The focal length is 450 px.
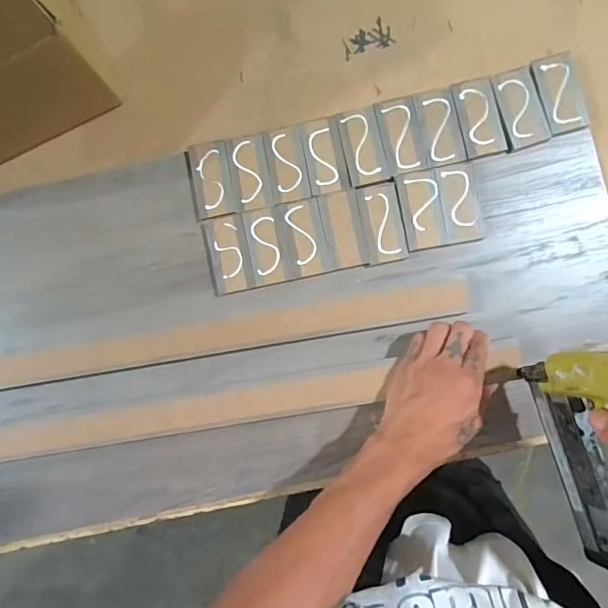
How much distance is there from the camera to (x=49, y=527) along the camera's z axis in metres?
0.487

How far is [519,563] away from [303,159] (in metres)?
0.442

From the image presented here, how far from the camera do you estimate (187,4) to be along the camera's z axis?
50.8 centimetres

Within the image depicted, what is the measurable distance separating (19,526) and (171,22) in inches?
22.77

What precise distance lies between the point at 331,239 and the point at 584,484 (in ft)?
1.028

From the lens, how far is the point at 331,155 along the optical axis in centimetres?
47.7

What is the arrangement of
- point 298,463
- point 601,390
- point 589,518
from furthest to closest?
point 298,463
point 589,518
point 601,390

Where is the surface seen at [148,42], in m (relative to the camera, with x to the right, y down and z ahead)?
(-0.176, -0.296, 0.514)

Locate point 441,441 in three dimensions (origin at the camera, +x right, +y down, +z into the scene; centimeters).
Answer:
(11.5, 11.5, 38.1)

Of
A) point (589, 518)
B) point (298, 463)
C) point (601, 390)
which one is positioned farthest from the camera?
point (298, 463)

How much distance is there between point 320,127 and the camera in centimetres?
48.0

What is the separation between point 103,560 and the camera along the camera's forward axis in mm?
1317

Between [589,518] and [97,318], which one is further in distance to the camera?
[97,318]

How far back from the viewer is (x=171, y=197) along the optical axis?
495 millimetres

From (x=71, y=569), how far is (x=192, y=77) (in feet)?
4.616

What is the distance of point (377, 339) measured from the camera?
0.470 m

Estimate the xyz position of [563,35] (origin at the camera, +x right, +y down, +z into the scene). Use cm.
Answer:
(27.8, -28.8, 48.7)

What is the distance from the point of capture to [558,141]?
1.533ft

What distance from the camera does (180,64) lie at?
50.7cm

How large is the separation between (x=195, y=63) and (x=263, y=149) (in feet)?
0.436

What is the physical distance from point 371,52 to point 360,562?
1.628 feet

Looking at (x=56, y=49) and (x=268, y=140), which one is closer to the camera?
(x=56, y=49)

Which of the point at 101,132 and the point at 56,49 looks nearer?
the point at 56,49
